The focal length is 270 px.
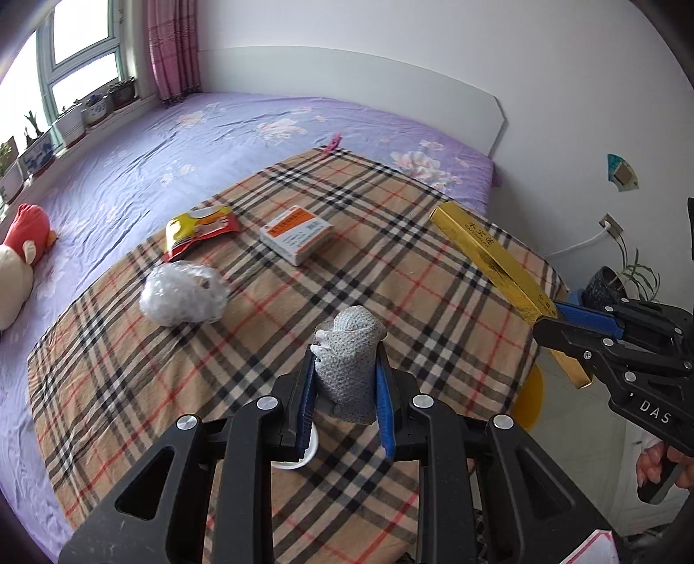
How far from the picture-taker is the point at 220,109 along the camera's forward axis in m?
1.075

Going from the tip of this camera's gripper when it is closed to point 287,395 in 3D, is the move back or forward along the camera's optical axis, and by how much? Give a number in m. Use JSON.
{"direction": "back", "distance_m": 0.046}

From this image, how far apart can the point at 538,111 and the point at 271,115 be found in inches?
45.68

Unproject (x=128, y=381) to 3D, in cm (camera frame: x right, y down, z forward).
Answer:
(-17.8, 7.9, 15.4)

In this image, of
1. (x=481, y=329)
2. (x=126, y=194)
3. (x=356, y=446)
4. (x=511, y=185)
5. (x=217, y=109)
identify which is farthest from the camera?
(x=217, y=109)

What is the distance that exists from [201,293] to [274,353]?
7.0cm

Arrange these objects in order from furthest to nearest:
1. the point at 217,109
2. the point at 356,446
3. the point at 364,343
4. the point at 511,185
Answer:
the point at 217,109 > the point at 511,185 > the point at 356,446 > the point at 364,343

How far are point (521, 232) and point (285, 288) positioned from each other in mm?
1329

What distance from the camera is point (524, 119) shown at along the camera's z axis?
0.736 m

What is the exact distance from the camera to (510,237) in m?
0.268

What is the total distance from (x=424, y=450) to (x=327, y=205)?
0.258 meters

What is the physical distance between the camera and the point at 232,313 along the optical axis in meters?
0.199

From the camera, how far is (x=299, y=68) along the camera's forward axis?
978mm

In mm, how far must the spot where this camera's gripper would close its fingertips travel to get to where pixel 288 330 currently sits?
76

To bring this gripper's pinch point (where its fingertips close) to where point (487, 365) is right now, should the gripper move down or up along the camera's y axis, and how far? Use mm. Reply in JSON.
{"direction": "down", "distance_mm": 27}

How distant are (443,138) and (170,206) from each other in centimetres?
103.7

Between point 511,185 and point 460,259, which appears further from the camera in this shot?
point 511,185

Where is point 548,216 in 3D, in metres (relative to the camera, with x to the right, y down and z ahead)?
(0.970, -0.330, 0.978)

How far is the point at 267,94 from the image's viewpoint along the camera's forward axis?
1.148 meters

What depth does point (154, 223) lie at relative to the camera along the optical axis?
58.7cm

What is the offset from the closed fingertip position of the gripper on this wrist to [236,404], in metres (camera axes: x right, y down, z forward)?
(-0.074, 0.046, 0.026)

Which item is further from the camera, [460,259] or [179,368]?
[460,259]

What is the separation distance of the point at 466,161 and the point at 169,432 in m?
1.081

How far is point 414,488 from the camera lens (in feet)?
0.417

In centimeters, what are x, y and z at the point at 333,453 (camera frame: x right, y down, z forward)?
(-0.7, 10.4, 14.2)

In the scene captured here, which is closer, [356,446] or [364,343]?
[364,343]

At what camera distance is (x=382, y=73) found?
87.5cm
